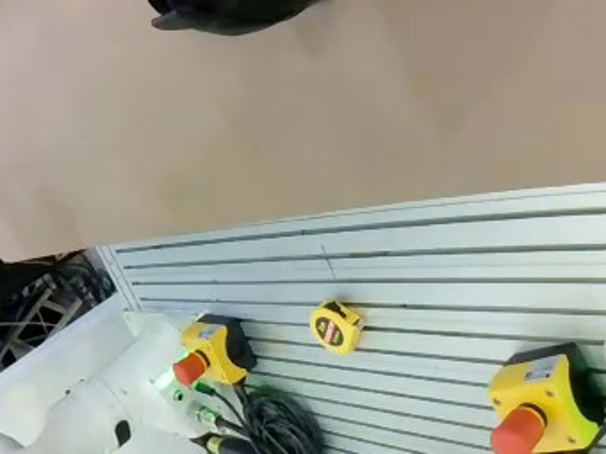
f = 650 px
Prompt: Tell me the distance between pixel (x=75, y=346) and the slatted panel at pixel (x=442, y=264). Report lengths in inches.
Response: 64 inches

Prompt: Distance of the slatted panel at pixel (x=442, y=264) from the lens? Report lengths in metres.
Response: 0.59 metres

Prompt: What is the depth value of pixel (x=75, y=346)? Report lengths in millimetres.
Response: 1939 millimetres

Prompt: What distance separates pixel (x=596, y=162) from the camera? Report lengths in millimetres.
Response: 307 millimetres

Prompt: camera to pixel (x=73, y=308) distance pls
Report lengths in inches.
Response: 141 inches

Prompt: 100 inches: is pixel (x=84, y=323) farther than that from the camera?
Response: nope

